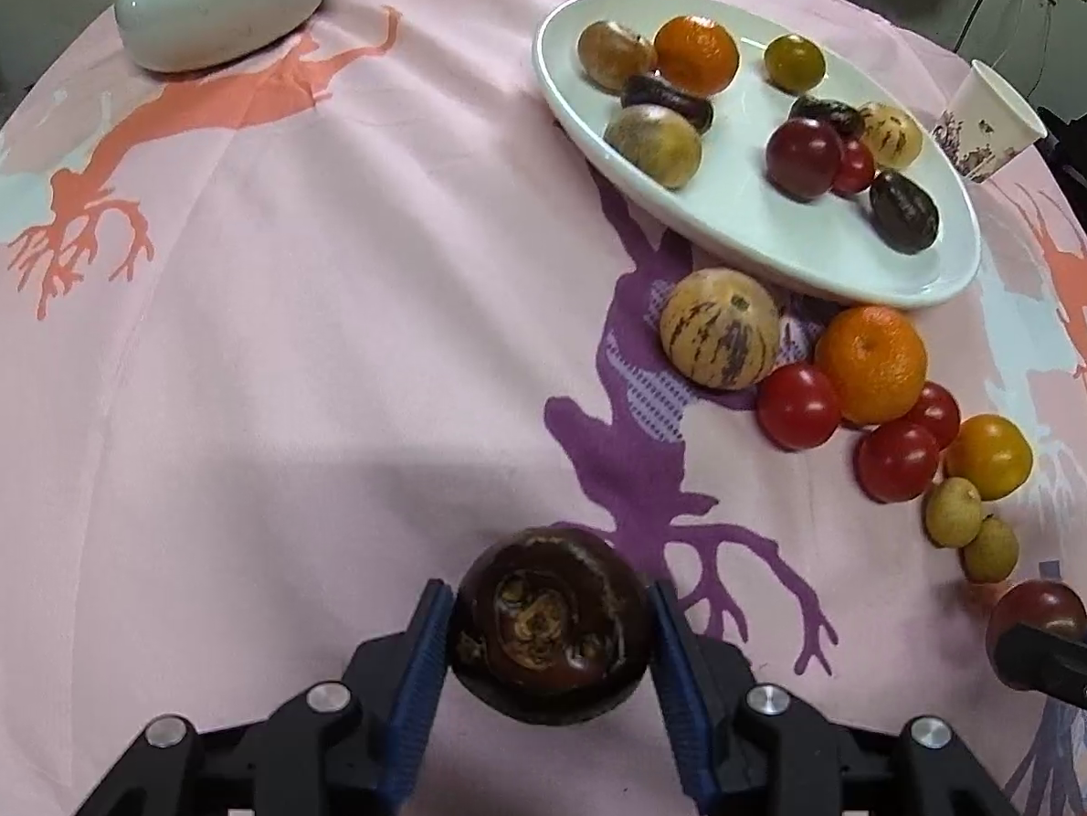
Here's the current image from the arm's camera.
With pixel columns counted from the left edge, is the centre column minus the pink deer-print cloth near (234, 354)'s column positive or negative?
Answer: positive
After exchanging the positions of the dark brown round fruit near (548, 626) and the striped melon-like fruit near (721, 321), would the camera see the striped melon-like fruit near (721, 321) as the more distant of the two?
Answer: no
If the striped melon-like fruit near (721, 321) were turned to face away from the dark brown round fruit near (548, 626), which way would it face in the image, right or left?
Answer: right
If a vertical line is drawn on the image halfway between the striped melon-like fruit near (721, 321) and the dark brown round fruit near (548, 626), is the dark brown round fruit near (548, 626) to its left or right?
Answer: left
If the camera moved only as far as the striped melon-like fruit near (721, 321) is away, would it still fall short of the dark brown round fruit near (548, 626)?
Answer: no
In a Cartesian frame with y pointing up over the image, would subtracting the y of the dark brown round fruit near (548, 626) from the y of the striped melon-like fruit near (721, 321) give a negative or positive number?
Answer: positive
